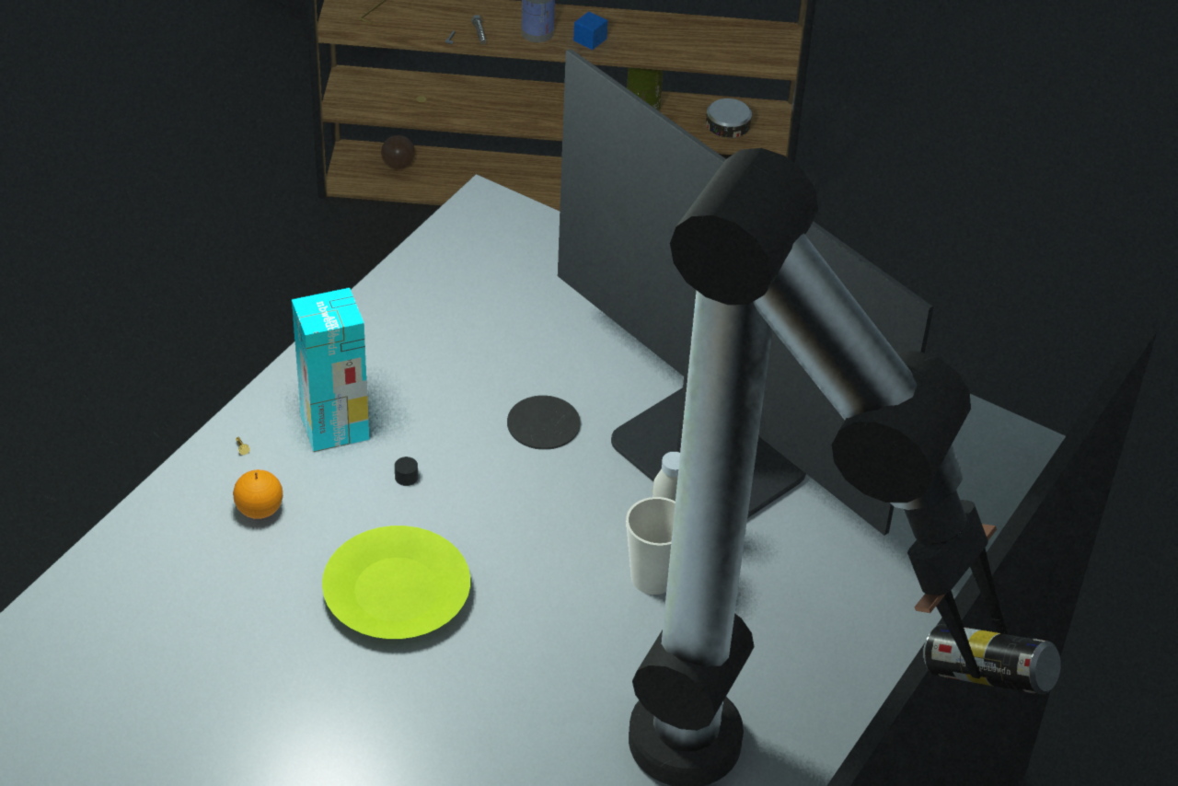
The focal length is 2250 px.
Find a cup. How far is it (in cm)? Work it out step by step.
Location: (650, 543)
Endpoints: (642, 592), (651, 497)
Size in the image = sqrt((651 - 642)^2 + (592 - 497)^2) = 95 px
Real size ≈ 11.8 cm
Distance = focal length * real size / size in the image = 2250 * 11.8 / 95 = 279.5 cm
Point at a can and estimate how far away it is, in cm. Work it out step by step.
Location: (995, 660)
Endpoints: (924, 648), (1060, 670)
Size in the image = sqrt((1060 - 924)^2 + (670 - 648)^2) = 138 px
Real size ≈ 13.9 cm
Distance = focal length * real size / size in the image = 2250 * 13.9 / 138 = 226.6 cm
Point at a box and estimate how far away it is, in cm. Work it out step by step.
Location: (331, 369)
Endpoints: (298, 372), (366, 367)
Size in the image = sqrt((366 - 298)^2 + (372 - 367)^2) = 68 px
Real size ≈ 8.5 cm
Distance = focal length * real size / size in the image = 2250 * 8.5 / 68 = 281.2 cm
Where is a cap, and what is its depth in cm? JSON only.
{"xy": [406, 471], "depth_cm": 285.7}
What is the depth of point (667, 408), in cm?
297.3
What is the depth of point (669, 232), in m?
2.747
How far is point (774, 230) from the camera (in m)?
1.997
